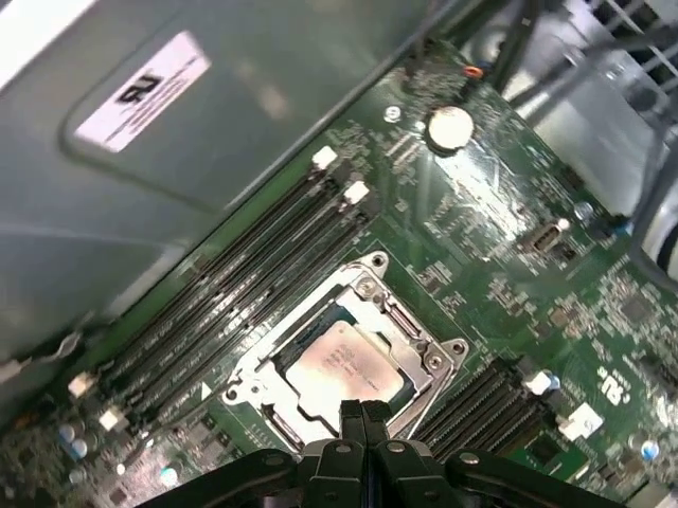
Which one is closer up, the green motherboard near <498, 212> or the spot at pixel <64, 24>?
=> The spot at pixel <64, 24> is in front.
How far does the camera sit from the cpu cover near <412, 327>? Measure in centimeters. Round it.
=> Close to 19 centimeters.
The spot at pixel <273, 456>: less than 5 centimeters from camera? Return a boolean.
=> false
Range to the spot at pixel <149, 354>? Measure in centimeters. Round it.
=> Roughly 20 centimeters.
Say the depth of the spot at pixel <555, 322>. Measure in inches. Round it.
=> About 8 inches from the camera.
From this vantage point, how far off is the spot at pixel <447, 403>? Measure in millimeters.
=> Roughly 196 millimeters.
